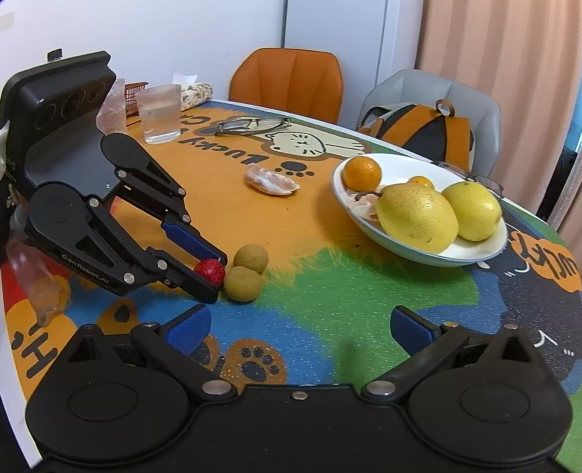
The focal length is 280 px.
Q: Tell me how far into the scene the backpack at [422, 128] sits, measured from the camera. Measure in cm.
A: Looks like 66cm.
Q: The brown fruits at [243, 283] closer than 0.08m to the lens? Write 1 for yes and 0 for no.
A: 0
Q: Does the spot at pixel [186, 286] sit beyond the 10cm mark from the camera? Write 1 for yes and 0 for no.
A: 1
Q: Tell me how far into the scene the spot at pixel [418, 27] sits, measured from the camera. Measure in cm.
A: The camera is 102cm from the spot at pixel [418, 27].
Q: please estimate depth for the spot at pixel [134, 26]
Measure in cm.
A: Approximately 58cm.
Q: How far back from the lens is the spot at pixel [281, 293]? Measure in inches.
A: The depth is 8in.
